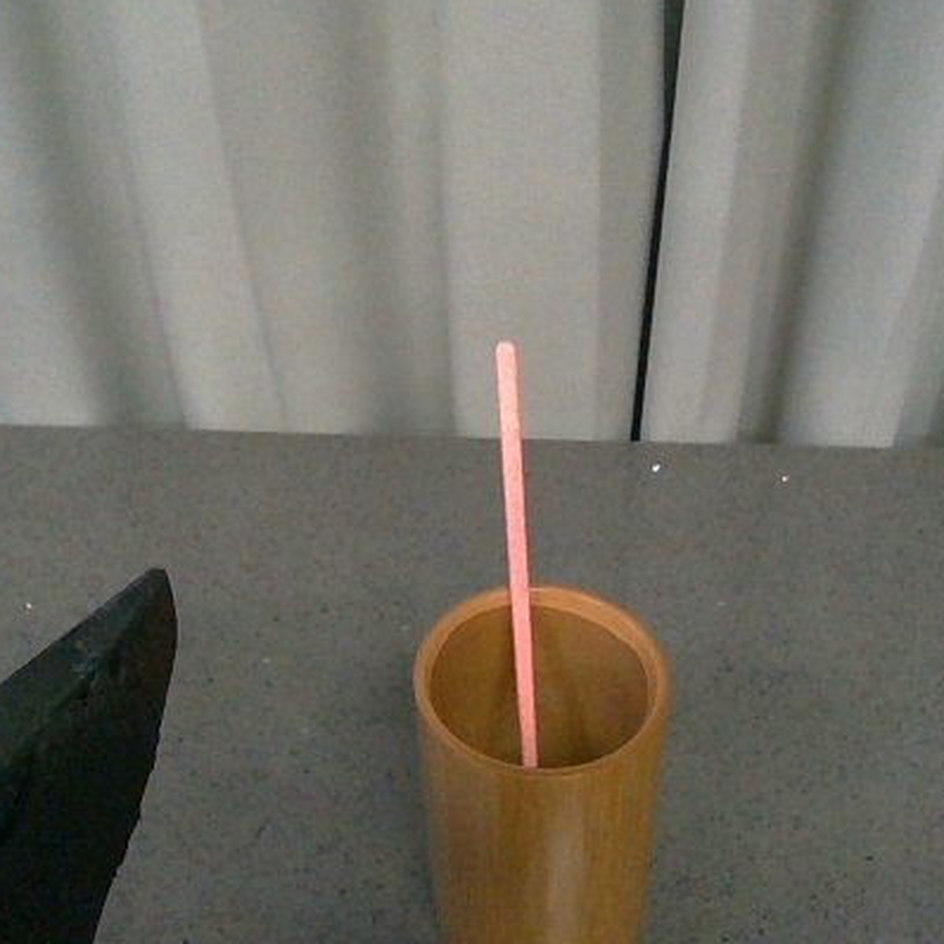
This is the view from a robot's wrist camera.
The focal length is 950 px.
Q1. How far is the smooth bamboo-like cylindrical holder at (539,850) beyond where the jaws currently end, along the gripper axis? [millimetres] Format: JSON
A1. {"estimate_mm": 97}

